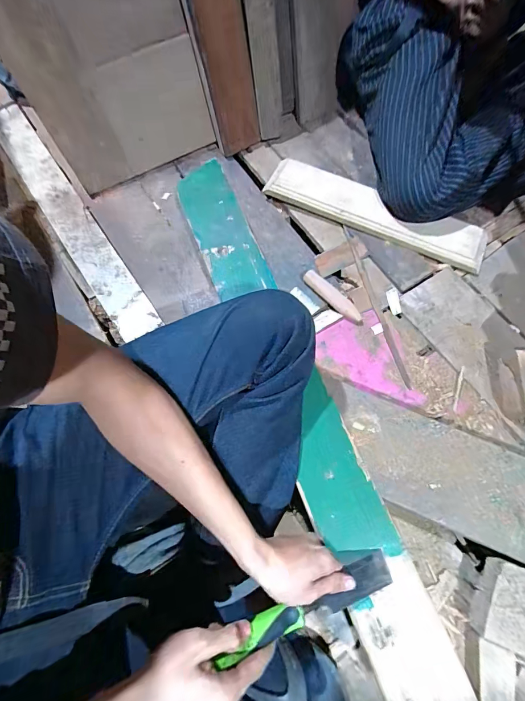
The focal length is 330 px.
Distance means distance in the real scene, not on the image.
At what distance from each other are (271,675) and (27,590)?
31.8 cm

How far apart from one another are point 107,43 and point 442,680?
1068mm

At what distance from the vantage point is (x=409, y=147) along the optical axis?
67.6 cm

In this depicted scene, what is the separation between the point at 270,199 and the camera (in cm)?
78.4

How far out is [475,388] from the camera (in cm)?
63.2

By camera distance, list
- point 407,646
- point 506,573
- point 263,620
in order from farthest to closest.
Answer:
point 506,573 → point 407,646 → point 263,620

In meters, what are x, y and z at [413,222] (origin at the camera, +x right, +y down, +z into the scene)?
(0.324, -0.275, 0.714)

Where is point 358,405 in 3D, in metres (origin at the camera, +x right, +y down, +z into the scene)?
(0.158, 0.090, 0.546)

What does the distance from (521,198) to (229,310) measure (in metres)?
0.799

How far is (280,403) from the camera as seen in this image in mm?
414

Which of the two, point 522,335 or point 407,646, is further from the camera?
point 522,335

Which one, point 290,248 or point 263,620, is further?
point 290,248

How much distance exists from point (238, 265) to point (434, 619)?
0.566 m

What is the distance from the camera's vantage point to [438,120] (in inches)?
25.39

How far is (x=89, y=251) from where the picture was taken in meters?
0.745

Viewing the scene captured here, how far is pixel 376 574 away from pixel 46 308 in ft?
1.504

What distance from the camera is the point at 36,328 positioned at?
22.2 centimetres

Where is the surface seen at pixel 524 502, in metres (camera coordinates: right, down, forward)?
(0.390, 0.227, 0.494)

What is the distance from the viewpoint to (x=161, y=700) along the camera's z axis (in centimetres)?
27.6

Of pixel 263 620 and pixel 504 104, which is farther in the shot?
pixel 504 104

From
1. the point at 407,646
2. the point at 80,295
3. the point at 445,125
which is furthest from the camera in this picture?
the point at 80,295

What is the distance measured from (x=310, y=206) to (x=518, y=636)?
32.69 inches

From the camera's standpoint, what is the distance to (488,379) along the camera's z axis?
636 millimetres
